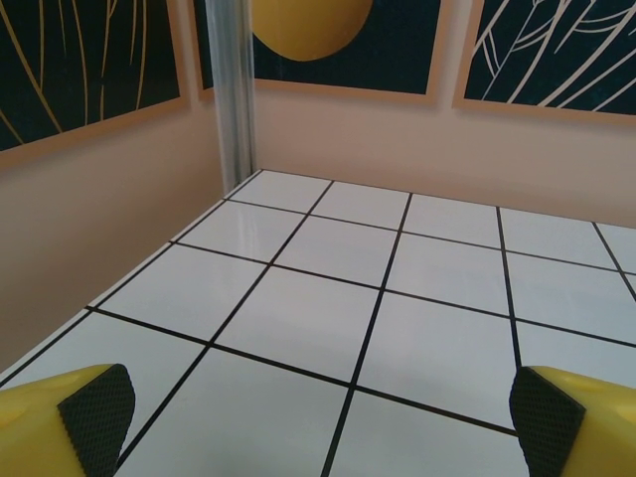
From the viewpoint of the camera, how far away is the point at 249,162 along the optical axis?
0.54 metres

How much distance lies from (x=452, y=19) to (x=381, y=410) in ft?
1.25

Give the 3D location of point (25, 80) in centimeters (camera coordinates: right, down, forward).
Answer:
(-20.2, -11.1, 27.0)

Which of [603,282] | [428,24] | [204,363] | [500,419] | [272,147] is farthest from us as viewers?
[272,147]

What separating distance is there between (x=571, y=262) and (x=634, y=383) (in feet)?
0.45

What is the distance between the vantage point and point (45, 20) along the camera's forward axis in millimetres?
275

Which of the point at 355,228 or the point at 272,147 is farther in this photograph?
the point at 272,147

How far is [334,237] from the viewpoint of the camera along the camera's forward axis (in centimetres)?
39.6

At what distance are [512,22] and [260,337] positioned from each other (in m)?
0.38

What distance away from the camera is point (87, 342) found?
27.0cm

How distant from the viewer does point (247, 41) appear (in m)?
0.47

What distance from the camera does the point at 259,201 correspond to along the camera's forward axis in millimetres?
461

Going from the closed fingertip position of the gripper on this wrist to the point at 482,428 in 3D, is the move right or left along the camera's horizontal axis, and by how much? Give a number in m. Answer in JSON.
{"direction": "right", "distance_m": 0.093}

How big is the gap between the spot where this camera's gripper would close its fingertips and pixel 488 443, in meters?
0.17

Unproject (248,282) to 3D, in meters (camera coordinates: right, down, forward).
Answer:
(-0.056, 0.035, 0.330)

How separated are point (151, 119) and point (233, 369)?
0.27 meters

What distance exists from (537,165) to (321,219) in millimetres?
250

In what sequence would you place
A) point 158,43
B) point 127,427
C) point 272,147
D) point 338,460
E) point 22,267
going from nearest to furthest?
point 127,427, point 338,460, point 22,267, point 158,43, point 272,147

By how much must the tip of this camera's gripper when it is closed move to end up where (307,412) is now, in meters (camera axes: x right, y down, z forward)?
(-0.006, 0.066, 0.133)

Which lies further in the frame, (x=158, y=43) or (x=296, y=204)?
(x=296, y=204)

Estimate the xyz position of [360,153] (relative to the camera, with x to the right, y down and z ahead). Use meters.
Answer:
(0.056, -0.110, 0.498)

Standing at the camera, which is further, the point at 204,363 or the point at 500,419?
the point at 204,363

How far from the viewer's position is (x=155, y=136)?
1.286 feet

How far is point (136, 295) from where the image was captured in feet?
1.03

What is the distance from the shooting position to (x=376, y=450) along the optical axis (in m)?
0.21

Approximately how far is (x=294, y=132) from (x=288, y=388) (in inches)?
14.05

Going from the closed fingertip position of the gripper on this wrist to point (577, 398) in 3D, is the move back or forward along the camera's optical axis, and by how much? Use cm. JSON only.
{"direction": "back", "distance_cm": 2.2}
